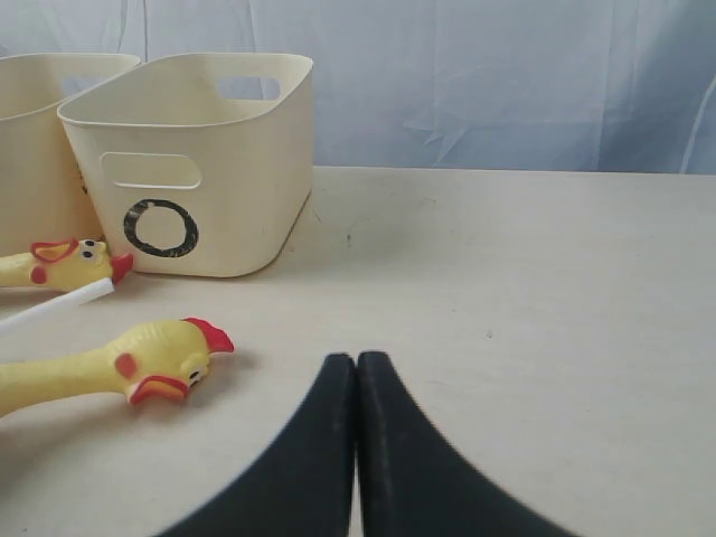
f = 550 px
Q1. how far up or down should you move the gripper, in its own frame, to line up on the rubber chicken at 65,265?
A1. Move the gripper 10.0 centimetres down.

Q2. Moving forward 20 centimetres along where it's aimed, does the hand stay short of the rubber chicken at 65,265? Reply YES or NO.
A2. YES

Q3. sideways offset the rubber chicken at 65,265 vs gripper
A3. Probably 23.0 centimetres left.

